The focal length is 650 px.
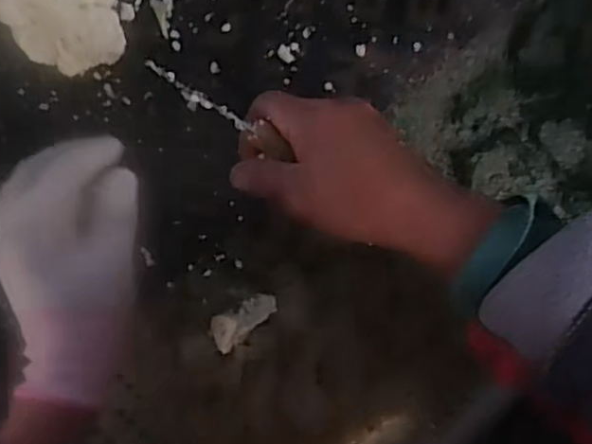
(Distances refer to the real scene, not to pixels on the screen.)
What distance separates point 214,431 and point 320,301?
0.17m

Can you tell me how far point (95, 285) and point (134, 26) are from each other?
0.20 m

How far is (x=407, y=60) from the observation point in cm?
46.0

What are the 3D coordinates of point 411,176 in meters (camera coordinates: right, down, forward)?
(0.058, -0.021, 0.340)

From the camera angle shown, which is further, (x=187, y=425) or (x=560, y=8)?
(x=560, y=8)

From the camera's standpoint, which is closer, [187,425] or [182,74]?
[182,74]

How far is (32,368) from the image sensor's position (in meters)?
0.33

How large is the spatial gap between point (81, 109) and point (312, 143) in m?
0.18

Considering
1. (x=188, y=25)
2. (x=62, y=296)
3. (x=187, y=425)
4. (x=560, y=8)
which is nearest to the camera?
(x=62, y=296)

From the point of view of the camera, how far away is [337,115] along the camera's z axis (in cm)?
36.0

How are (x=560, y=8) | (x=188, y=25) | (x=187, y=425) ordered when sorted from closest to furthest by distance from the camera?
(x=188, y=25) → (x=187, y=425) → (x=560, y=8)

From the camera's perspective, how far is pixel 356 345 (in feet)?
2.08

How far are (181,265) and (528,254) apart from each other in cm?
23.5

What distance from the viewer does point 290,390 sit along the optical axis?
25.22 inches

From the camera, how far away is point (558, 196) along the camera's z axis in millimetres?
828

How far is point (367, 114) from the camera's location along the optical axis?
1.179ft

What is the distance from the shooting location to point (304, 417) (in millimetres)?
640

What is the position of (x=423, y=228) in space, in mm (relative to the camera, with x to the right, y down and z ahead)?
(63, 5, 330)

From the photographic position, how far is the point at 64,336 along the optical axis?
324mm

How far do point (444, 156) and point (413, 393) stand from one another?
326 mm

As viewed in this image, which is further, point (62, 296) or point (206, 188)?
point (206, 188)

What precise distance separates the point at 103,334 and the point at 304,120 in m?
0.16

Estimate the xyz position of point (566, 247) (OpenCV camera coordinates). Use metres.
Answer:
(0.118, 0.013, 0.294)
